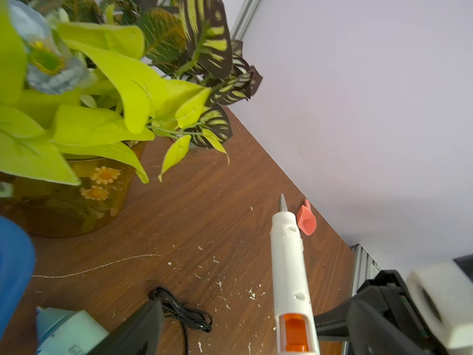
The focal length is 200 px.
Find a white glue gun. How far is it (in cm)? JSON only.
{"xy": [297, 340], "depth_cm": 11.1}
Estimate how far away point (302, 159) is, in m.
0.641
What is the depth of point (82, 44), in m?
0.118
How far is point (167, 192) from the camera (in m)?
0.367
